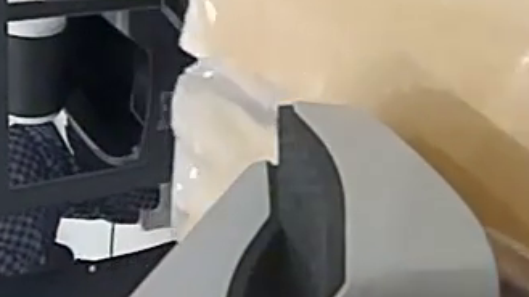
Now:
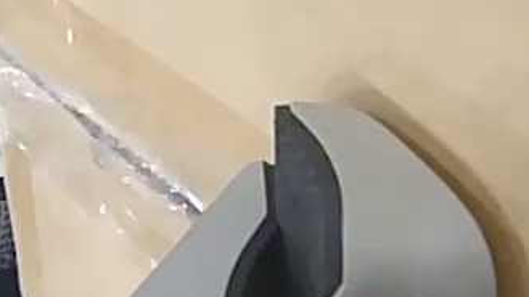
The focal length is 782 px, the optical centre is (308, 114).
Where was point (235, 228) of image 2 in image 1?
moved
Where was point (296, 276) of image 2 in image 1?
on the gripper
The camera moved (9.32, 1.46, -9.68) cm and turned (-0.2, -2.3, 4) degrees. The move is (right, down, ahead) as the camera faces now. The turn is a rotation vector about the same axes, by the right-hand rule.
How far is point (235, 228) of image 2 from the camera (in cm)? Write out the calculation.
Match in image 1: it moved, so can't triangulate
Estimated depth ≈ 10.5 cm
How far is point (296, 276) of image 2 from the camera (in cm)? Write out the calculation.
Match in image 1: it moves with the camera, so can't triangulate
Estimated depth ≈ 10.4 cm
